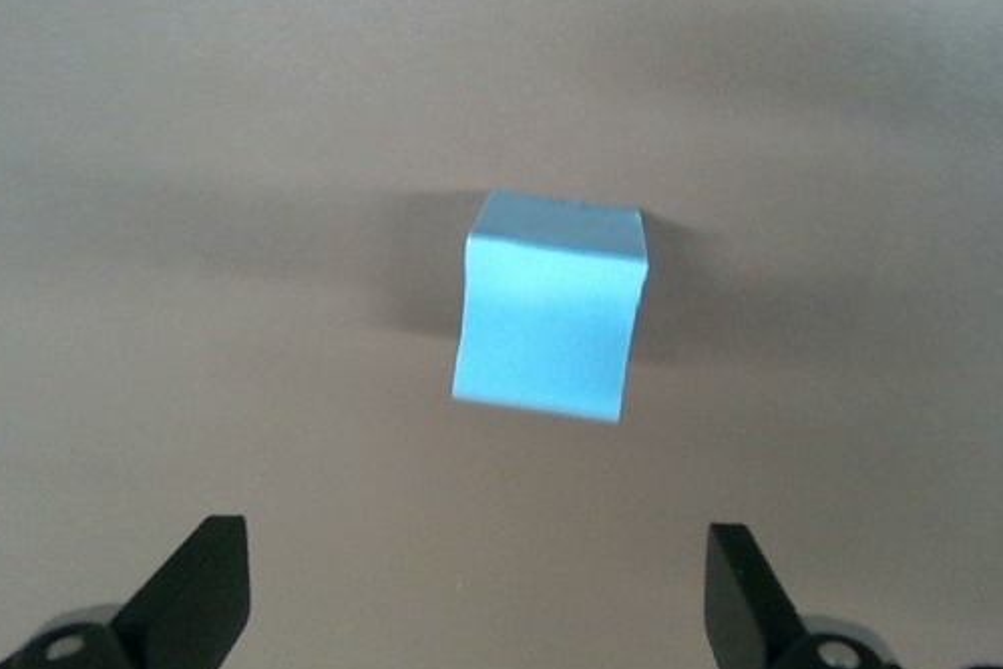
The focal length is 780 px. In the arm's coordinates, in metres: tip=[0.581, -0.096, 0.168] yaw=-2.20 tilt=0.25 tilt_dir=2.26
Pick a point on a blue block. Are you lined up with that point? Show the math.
Blue block: at (553, 308)
Where the gripper would land: (515, 353)
Gap right in the picture ≈ 0.013 m
Gap up in the picture ≈ 0.017 m
Picture right, in the arm's axes = (cos(yaw), sin(yaw)) = (cos(-2.20), sin(-2.20)) = (-0.589, -0.808)
Picture up, in the arm's axes = (-sin(yaw), cos(yaw)) = (0.808, -0.589)
Move = gap right × picture right + gap up × picture up = 0.013 × (-0.589, -0.808) + 0.017 × (0.808, -0.589) = (0.006, -0.021) m
Target = tip + move = (0.581, -0.096) + (0.006, -0.021) = (0.587, -0.117) m
Length of the move = √(0.006² + (-0.021)²) = 0.022 m
Lined up (within 0.02 m)? 0.022 ≥ 0.02, so no
